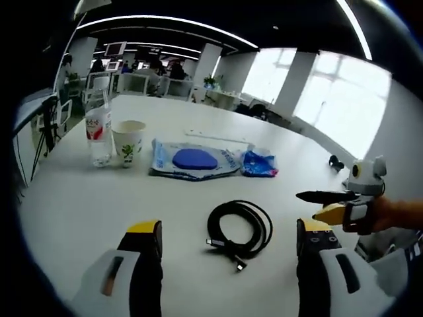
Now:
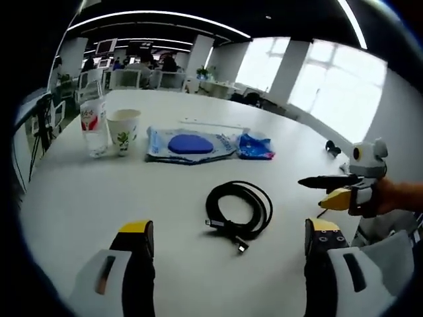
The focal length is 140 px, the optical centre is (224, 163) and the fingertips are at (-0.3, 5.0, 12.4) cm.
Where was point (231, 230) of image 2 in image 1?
[231, 250]
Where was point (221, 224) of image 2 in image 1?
[222, 244]
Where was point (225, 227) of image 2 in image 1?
[225, 246]
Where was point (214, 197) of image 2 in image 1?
[216, 216]
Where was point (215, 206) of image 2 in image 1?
[216, 225]
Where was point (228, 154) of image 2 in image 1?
[232, 171]
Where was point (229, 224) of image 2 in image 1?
[229, 243]
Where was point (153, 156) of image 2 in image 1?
[157, 171]
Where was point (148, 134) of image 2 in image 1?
[153, 146]
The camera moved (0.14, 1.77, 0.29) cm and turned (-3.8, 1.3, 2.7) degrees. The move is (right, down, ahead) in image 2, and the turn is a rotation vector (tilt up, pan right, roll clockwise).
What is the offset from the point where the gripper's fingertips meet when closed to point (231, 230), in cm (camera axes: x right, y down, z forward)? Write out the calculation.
Same point in image 1: (231, 250)
Lens distortion: too large to triangulate
Depth ≈ 17.5 cm
Right of the camera ≈ 0.9 cm
Down from the camera ≈ 9.2 cm
Offset = (right, down, depth) - fingertips = (0.9, 9.2, 17.5) - (-0.3, 5.0, 12.4) = (1.2, 4.2, 5.1) cm
Between the fingers? no
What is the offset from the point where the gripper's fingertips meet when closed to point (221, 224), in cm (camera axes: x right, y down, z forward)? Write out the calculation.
Same point in image 1: (222, 244)
Lens distortion: too large to triangulate
Depth ≈ 17.3 cm
Right of the camera ≈ -0.4 cm
Down from the camera ≈ 8.2 cm
Offset = (right, down, depth) - fingertips = (-0.4, 8.2, 17.3) - (-0.3, 5.0, 12.4) = (-0.1, 3.2, 4.9) cm
Between the fingers? no
